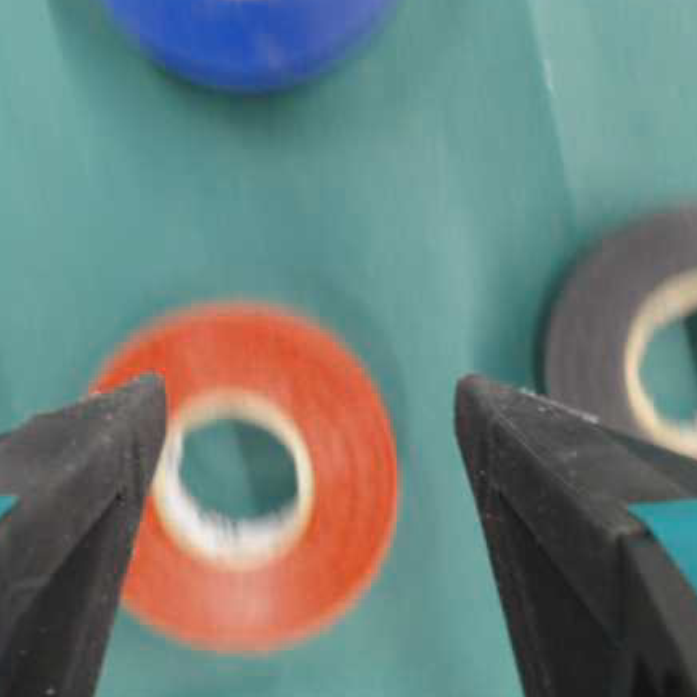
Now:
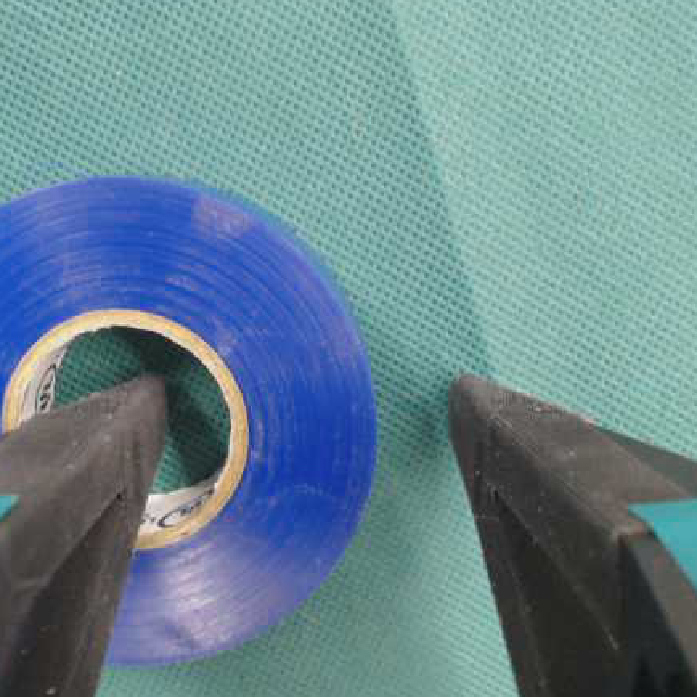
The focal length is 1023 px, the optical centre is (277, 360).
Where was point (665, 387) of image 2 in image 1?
out of view
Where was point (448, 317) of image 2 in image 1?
out of view
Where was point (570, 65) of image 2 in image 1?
out of view
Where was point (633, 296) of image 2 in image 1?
out of view
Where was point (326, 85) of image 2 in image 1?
out of view
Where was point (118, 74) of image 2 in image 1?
out of view
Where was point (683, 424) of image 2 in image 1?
out of view
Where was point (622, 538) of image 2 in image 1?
on the gripper
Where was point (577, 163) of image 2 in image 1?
out of view
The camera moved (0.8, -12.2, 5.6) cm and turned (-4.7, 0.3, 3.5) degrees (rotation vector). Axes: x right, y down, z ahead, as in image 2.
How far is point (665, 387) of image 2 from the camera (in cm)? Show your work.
Match in image 1: out of view, so can't triangulate
Depth by eye ~ 16.1 cm
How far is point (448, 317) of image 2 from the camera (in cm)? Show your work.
Match in image 1: out of view, so can't triangulate
Depth by eye ~ 16.1 cm
